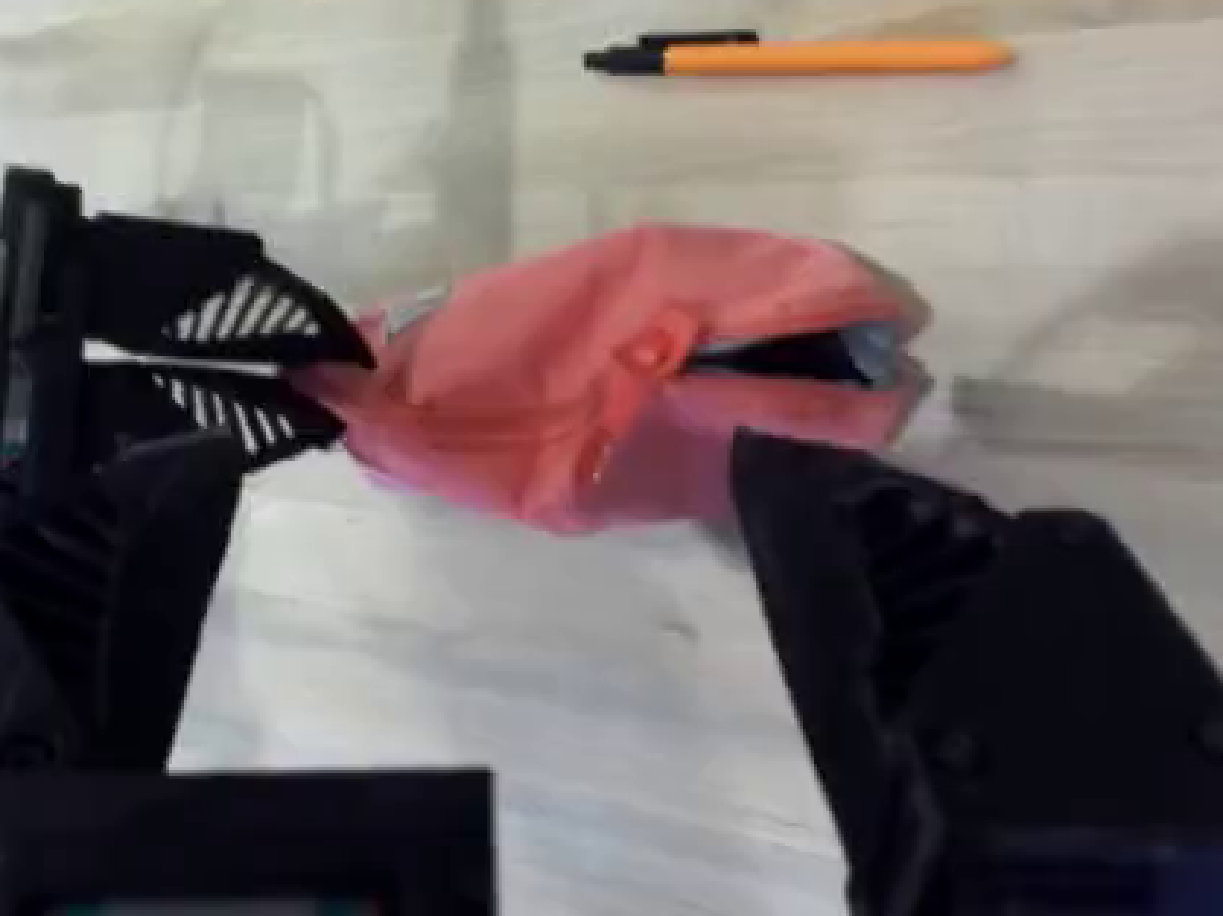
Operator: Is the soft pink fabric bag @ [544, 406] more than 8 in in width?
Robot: no
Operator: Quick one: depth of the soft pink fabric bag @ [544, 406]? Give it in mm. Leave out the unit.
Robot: 360
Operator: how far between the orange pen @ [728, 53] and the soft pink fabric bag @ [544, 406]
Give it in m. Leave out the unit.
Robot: 0.143
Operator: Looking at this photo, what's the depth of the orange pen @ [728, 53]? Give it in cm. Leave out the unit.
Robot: 37.9
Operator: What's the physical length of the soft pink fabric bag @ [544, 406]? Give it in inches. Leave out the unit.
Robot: 7.3
